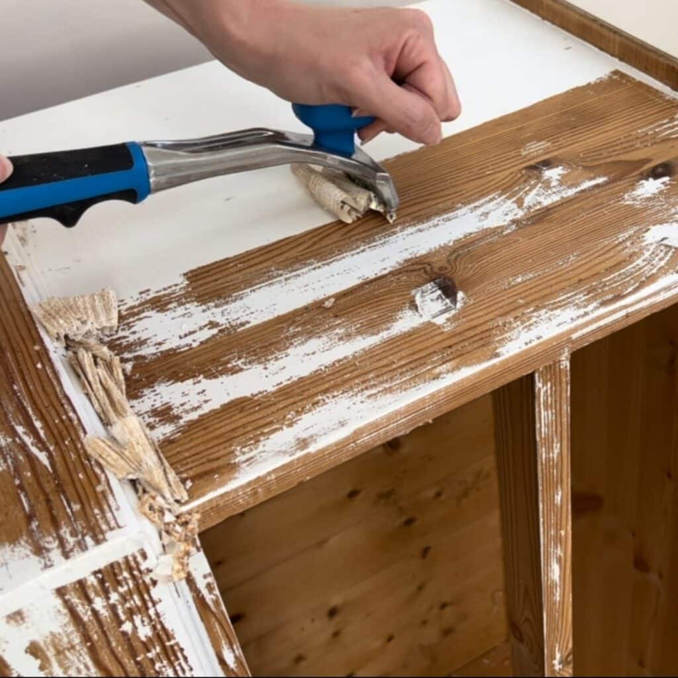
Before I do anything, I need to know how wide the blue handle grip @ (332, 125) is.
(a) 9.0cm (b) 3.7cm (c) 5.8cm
b
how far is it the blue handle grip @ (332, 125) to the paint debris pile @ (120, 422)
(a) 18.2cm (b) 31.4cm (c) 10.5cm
b
